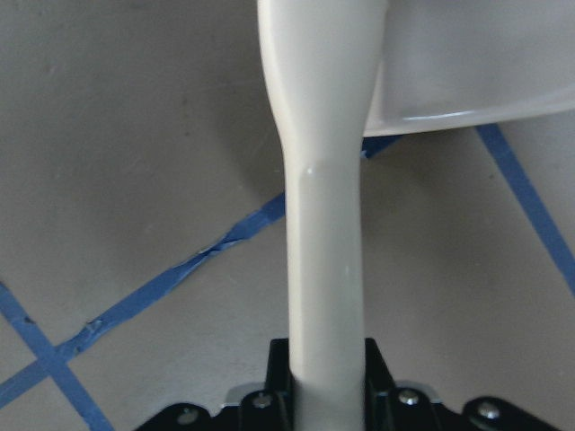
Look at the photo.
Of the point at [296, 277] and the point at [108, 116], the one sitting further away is the point at [108, 116].
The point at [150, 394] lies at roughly 206 mm from the camera.
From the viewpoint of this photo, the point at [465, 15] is 198 mm away.
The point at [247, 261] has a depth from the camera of 202 mm.
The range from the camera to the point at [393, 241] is 205 mm.
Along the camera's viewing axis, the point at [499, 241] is 207 mm out.
